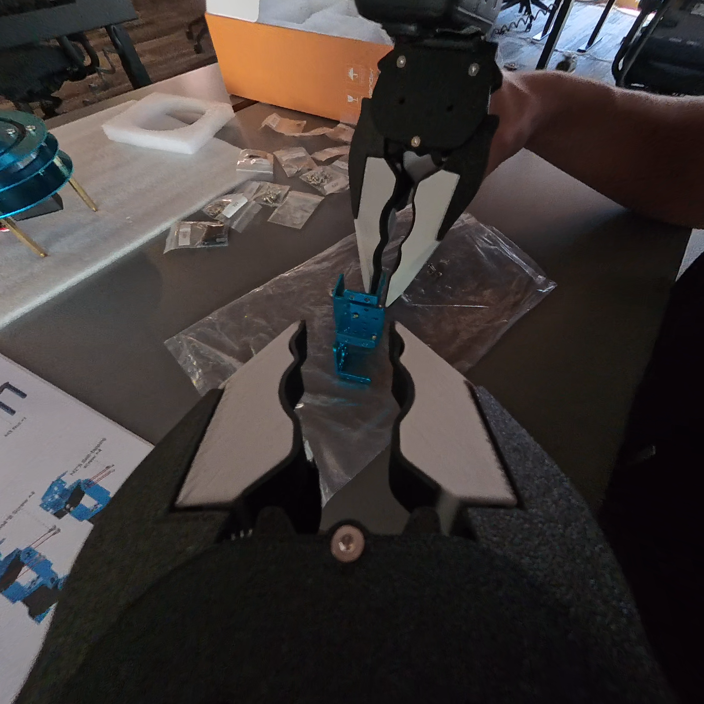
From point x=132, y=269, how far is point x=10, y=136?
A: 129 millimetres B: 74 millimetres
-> A
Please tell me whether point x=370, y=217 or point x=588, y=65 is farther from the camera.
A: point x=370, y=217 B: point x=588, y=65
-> B
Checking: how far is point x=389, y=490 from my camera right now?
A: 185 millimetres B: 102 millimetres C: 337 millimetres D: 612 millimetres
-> A
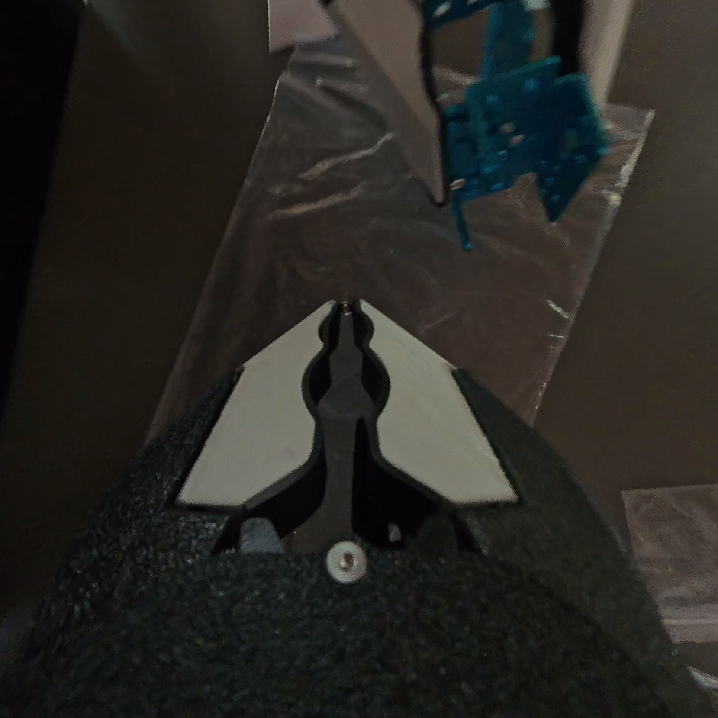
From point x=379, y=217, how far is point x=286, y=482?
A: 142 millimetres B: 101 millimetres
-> A
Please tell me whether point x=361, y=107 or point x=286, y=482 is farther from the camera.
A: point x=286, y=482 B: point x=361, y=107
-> B
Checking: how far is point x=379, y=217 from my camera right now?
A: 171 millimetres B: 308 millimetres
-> A
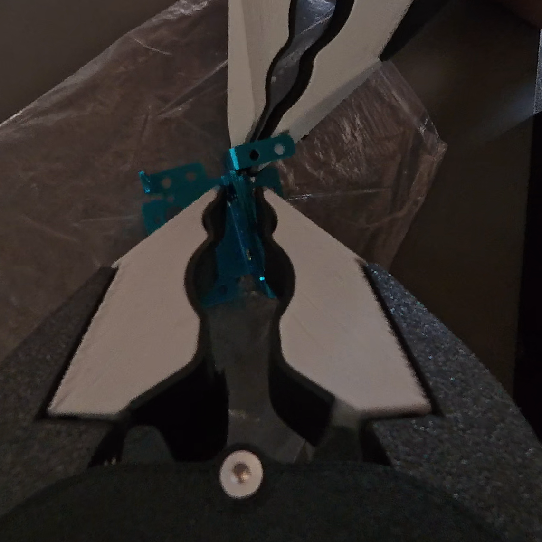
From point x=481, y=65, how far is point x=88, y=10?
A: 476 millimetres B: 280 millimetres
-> B
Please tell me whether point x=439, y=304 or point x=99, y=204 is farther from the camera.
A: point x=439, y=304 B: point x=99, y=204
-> A
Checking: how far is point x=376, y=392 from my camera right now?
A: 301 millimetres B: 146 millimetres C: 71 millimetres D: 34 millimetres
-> C
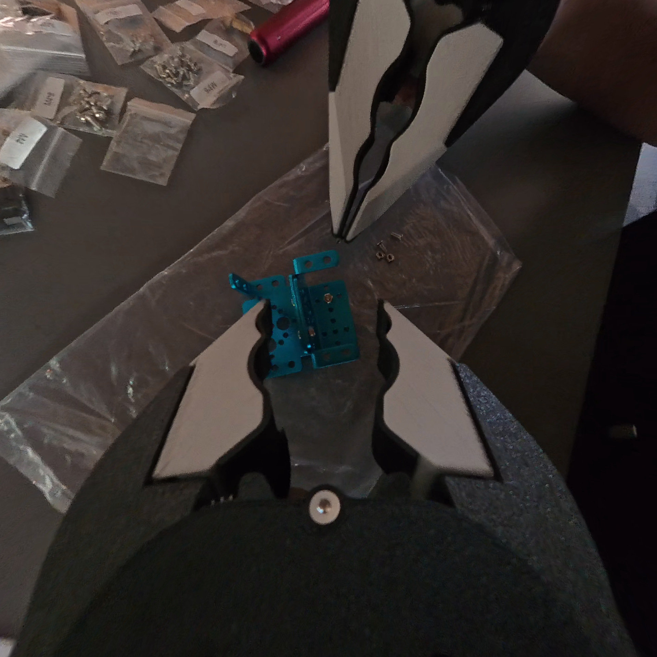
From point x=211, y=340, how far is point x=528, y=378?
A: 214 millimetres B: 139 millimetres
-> A
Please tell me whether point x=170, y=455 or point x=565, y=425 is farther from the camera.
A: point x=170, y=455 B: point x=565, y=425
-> B
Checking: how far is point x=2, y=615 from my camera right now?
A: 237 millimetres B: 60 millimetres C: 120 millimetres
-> C
